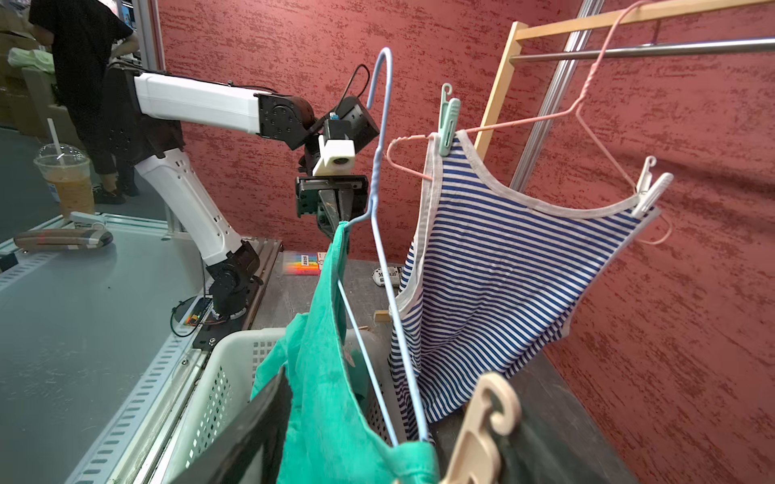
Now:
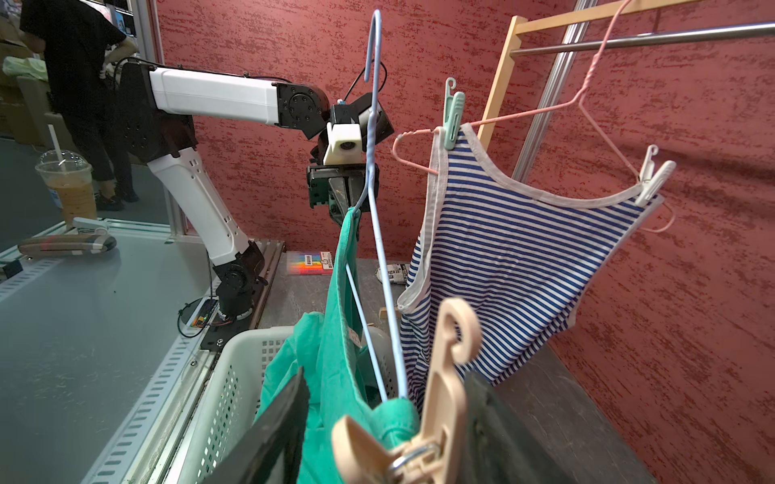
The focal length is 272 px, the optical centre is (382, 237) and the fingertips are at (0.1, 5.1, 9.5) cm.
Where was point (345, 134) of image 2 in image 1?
[339, 150]
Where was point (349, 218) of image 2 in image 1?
[340, 233]
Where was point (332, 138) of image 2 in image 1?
[325, 152]
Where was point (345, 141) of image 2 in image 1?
[338, 157]
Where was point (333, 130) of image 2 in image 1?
[326, 144]
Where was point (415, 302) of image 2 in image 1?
[407, 308]
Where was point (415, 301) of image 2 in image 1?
[407, 306]
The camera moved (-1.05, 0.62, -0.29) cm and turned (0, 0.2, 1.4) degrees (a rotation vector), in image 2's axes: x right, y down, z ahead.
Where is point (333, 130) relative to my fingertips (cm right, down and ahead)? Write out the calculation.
Same point in image 1: (326, 144)
Lens distortion: small, but non-square pixels can throw off triangulation
Estimated depth ≈ 30.3 cm
Right of the camera ≈ -5.5 cm
Down from the camera ≈ -11.1 cm
From the fingertips = (right, down, depth) − fingertips = (-5.5, -11.1, 30.3) − (0.1, 5.1, 9.5) = (-5.6, -16.2, 20.8) cm
Is that point where the fingertips would close? no
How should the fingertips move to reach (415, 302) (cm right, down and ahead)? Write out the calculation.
Same point in image 1: (407, 308)
Lens distortion: small
Without the rotation = (407, 308) rotated by (0, -0.2, -1.4) degrees = (408, 307)
Shift in x = 408 − 415 = -7 px, too small to triangulate
Estimated depth ≈ 35.9 cm
Right of the camera ≈ 4.3 cm
Down from the camera ≈ 8.0 cm
From the fingertips = (right, down, depth) − fingertips = (4.3, 8.0, 35.9) − (0.1, 5.1, 9.5) = (4.2, 2.9, 26.4) cm
Is that point where the fingertips would close? no
